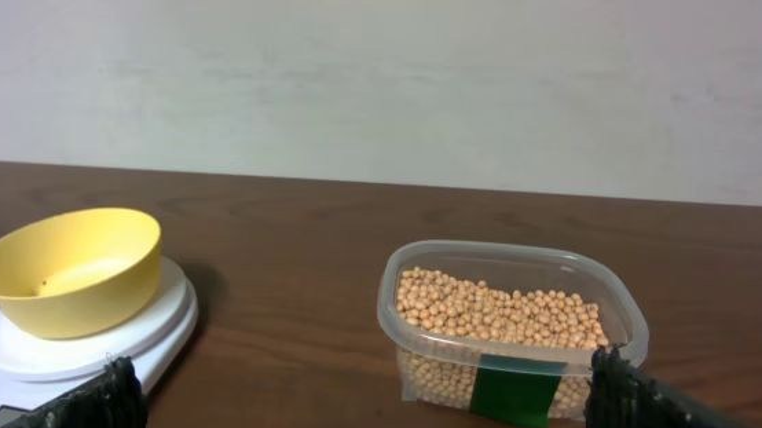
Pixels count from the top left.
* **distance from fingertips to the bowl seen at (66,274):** 0.339 metres.
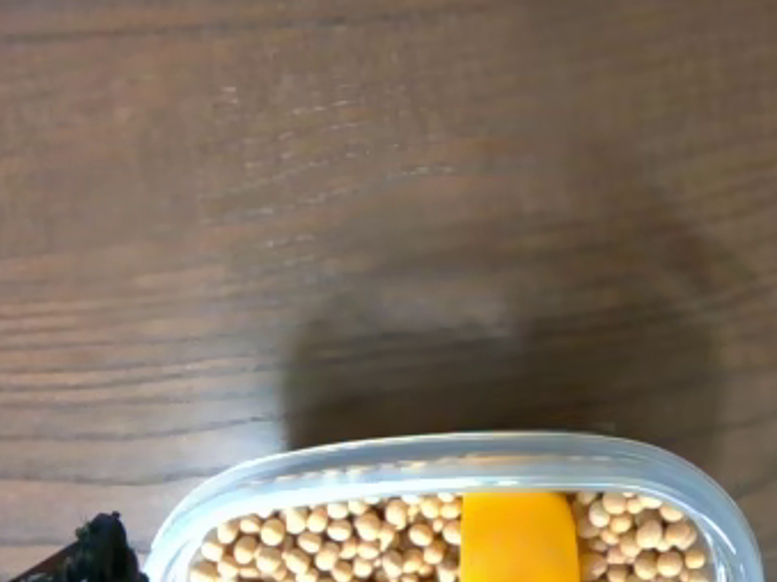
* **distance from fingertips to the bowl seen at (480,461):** 0.089 metres.
